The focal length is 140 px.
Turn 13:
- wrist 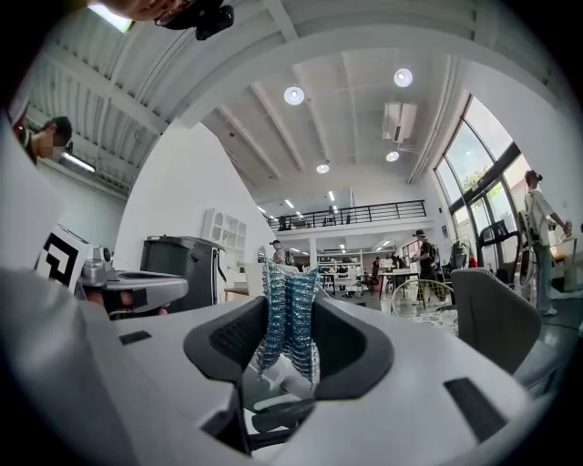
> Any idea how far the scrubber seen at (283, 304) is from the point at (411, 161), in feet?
From the scrubber seen at (283, 304) to the point at (411, 161) it is 20.6 feet.
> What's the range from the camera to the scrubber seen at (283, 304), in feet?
The camera sees the scrubber seen at (283, 304) at a depth of 0.3 feet.
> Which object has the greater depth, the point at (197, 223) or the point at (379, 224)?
Depth comparison of the point at (197, 223) and the point at (379, 224): the farther is the point at (379, 224).
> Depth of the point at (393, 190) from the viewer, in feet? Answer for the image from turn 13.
The point at (393, 190) lies at roughly 14.2 feet from the camera.
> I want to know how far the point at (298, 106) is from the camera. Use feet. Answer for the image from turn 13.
In camera coordinates, the point at (298, 106) has a depth of 10.1 feet.
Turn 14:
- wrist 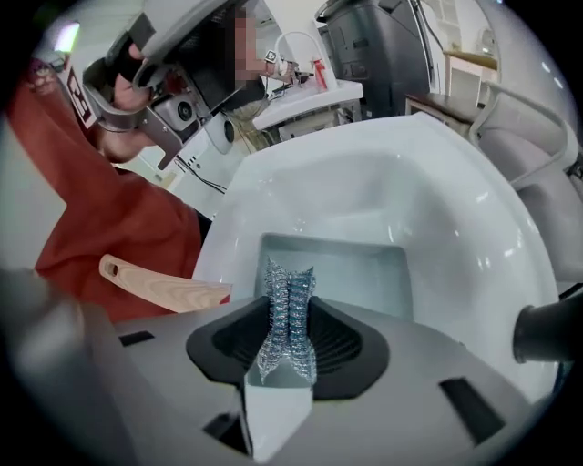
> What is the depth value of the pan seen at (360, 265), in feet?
Relative to the camera, the pan seen at (360, 265) sits at a depth of 0.6 feet.
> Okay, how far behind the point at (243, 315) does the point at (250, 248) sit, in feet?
The range offset of the point at (250, 248) beyond the point at (243, 315) is 0.3 feet.
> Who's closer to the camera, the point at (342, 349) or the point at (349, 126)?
Depth-wise, of the point at (342, 349) and the point at (349, 126), the nearer is the point at (342, 349).
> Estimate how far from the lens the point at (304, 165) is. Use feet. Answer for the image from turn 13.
The z-distance from the camera to the point at (304, 165) is 17.3 feet.
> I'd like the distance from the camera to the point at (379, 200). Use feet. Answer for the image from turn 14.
The distance between the lens and the point at (379, 200) is 0.7 feet.
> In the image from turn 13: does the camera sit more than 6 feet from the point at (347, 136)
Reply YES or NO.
YES
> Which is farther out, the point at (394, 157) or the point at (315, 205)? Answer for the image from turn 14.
Comparing the point at (394, 157) with the point at (315, 205), the object at greater depth is the point at (315, 205).
